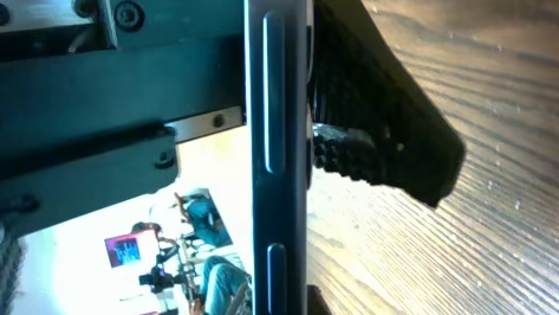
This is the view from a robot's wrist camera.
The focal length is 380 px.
the point at 8,107 depth (from camera): 4.1 inches
the point at 431,248 depth (from camera): 7.1 inches
the point at 62,178 depth (from camera): 4.4 inches
the point at 440,224 depth (from camera): 6.8 inches
the point at 428,134 depth (from camera): 3.2 inches
the point at 149,46 depth (from camera): 4.6 inches
distance the point at 345,210 to the point at 149,46: 7.1 inches
the point at 431,248 ↔ the point at 440,224 distance: 0.6 inches
